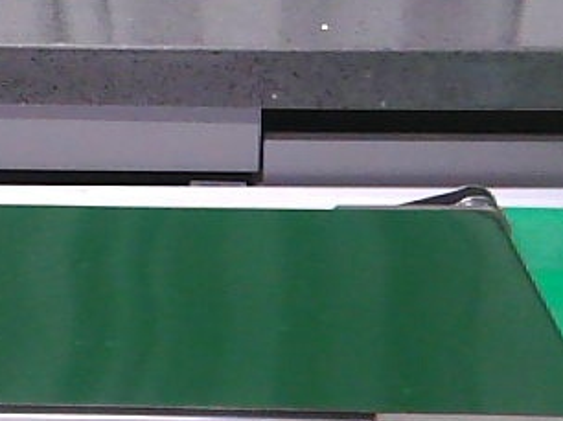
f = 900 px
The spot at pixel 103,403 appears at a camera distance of 29 centimeters.
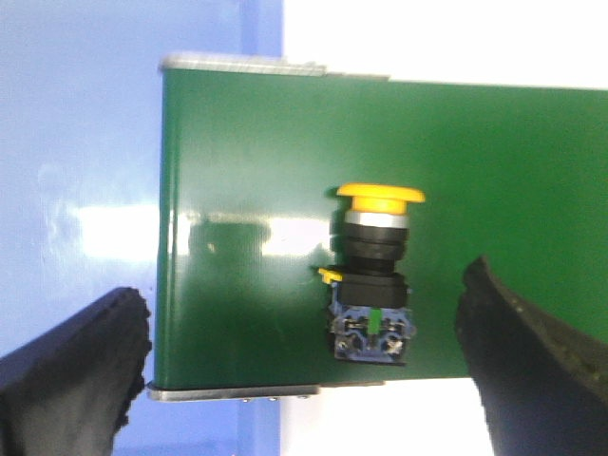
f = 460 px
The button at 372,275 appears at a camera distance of 20 centimeters.
